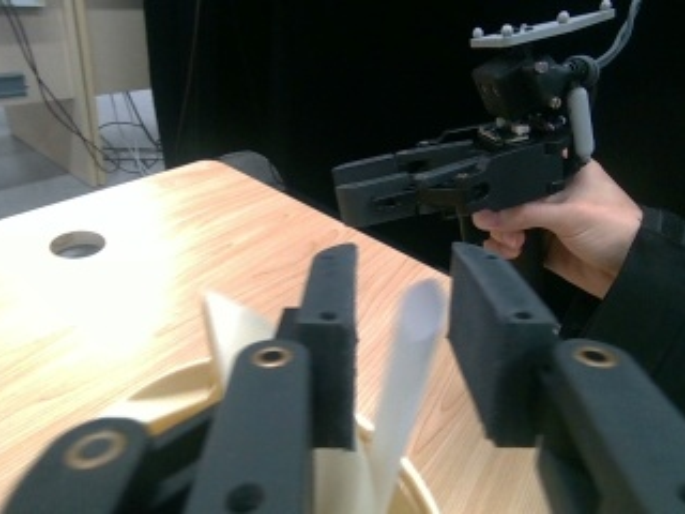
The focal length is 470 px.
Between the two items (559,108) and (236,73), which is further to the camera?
(236,73)

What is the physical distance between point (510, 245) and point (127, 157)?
183.7 cm

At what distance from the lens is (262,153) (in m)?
1.714

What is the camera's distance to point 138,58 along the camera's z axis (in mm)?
1575

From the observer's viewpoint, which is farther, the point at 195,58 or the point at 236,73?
the point at 236,73

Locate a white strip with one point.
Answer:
(405, 375)

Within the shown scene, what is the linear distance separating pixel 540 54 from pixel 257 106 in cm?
147.3

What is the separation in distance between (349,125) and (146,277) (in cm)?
106.1

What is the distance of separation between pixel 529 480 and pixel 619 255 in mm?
181

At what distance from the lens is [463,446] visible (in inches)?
13.94

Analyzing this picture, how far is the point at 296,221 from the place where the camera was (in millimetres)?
581

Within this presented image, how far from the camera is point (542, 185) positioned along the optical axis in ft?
0.826

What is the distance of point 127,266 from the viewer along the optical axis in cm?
46.0

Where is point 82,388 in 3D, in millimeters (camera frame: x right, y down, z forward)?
(-190, 96, 342)

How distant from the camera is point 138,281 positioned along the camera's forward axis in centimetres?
44.6

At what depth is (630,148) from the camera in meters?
0.980

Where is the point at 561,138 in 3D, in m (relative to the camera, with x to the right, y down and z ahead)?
(0.119, -0.064, 0.247)

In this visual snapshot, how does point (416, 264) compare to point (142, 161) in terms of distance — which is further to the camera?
point (142, 161)
